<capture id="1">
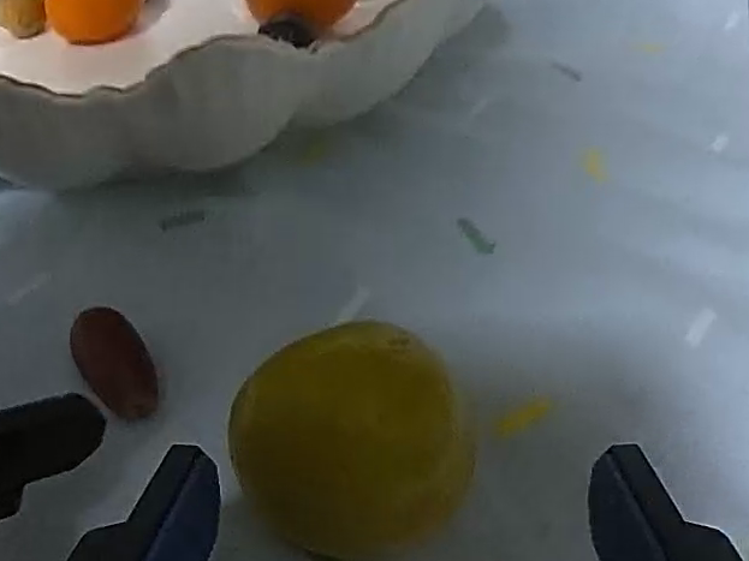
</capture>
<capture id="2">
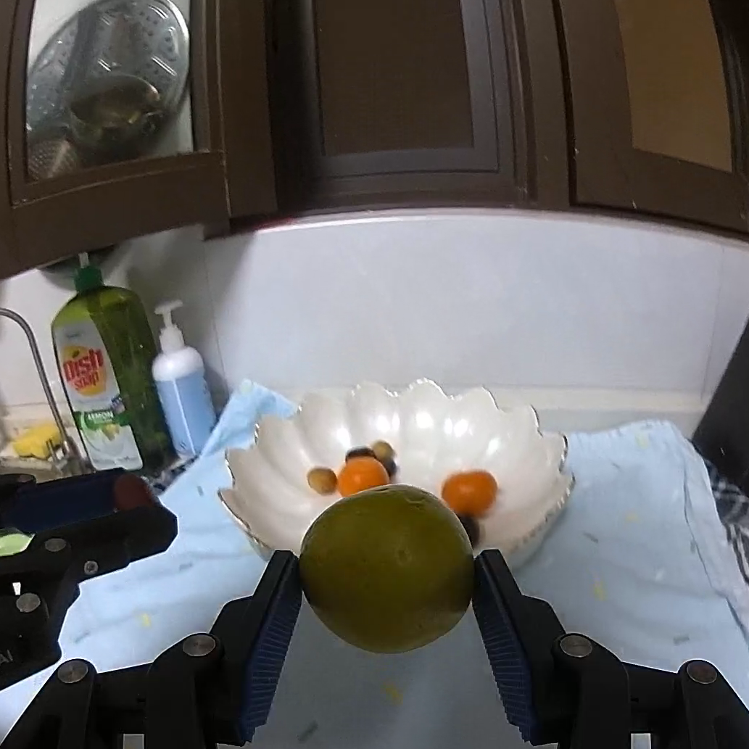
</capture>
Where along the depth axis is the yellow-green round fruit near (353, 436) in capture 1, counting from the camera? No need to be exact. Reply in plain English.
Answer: Roughly 13 cm.
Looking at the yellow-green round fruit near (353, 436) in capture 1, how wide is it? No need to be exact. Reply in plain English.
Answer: Best guess: 5 cm.
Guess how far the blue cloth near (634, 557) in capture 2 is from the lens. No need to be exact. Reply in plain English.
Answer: The depth is 32 cm.
